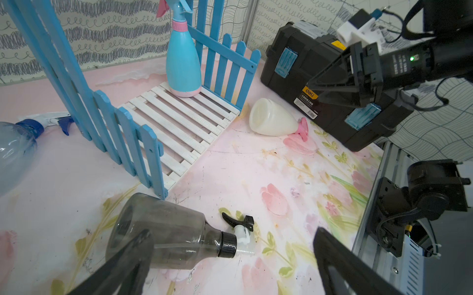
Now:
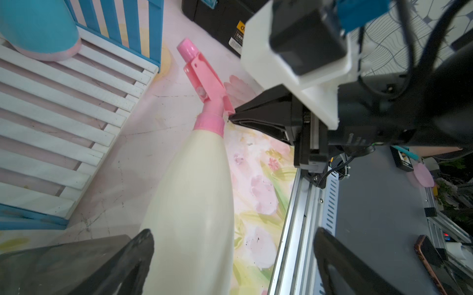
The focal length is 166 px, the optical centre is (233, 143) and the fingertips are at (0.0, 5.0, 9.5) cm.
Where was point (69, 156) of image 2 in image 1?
[178, 153]
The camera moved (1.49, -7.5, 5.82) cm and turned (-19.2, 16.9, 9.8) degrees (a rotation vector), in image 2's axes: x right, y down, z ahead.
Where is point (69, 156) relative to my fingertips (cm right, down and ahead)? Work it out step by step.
Same point in image 1: (178, 153)
Lens distortion: small
With the camera's turn undone = (178, 153) rotated by (19.2, -16.9, -9.8) degrees = (111, 109)
Parallax in y = 109 - 156 = -47 px
Pixels from centre = 109 - 143 = -34 px
Depth = (focal length * move down - pixels from centre * move ahead) / parallax = (166 * (-7.5) - (-34) * 5.82) / (-47) = (-1245 - (-197.88)) / (-47) = -1047.12 / (-47) = 22.3 cm
Right of the camera = (x - centre x) * depth / focal length = (69 - 233) * 22.3 / 166 = -22.0 cm
Down from the camera = (y - centre y) * depth / focal length = (156 - 143) * 22.3 / 166 = 1.7 cm
Offset = (right, down, depth) - fingertips = (-22.0, 1.7, 22.3) - (0.0, 5.0, 9.5) = (-22.0, -3.3, 12.8) cm
If I closed now, would that point be between the fingertips? no
